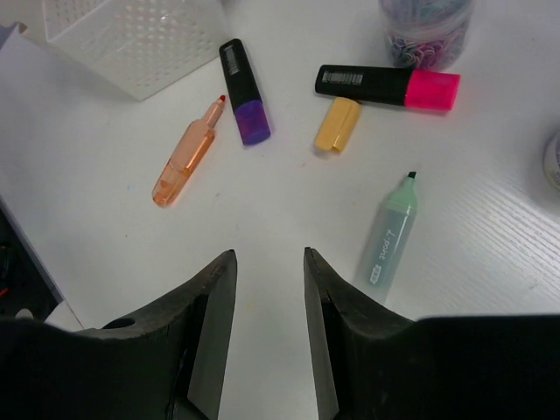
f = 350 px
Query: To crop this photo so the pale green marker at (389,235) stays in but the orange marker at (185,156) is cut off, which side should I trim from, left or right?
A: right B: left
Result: B
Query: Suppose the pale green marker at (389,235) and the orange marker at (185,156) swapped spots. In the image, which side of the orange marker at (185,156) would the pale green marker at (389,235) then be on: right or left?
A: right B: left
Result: B
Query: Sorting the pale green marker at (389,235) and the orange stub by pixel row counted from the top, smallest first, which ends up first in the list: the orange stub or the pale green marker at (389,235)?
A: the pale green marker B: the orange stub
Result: B
